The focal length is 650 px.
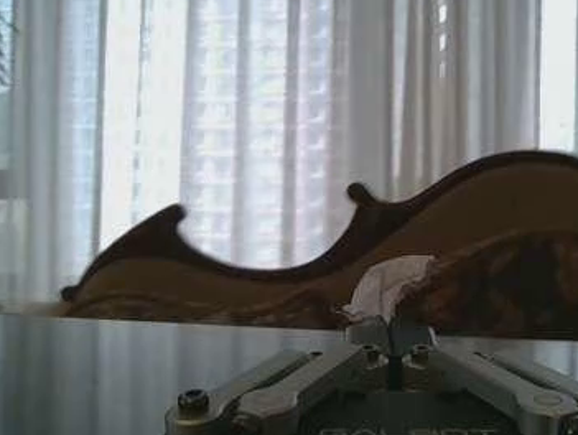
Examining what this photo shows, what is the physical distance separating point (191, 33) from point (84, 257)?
0.984 meters

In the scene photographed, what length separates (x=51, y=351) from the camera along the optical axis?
1.833ft

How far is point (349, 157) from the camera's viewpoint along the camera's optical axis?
8.097 feet

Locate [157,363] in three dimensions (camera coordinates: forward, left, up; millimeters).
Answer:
(530, 103, -115)

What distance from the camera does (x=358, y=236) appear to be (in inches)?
74.04

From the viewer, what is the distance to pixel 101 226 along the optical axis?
2651 millimetres

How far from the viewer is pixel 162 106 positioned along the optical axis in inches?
102.15

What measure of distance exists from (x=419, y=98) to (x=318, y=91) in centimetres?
38.8

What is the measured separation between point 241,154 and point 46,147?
81.2cm

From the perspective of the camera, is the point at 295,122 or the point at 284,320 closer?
the point at 284,320

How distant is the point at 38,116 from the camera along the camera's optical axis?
8.917 ft

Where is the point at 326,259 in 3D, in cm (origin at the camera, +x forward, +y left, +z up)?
(189.0, -11.3, -12.1)

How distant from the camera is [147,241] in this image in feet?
6.532

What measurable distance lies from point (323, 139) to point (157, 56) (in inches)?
29.30

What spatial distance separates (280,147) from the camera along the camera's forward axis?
2512 mm

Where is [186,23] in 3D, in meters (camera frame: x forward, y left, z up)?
(2.571, 0.400, 0.768)

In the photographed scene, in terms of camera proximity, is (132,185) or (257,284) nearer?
(257,284)

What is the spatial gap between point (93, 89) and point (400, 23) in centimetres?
125.5

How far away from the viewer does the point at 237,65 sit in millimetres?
2535

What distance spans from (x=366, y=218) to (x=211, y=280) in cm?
48.3
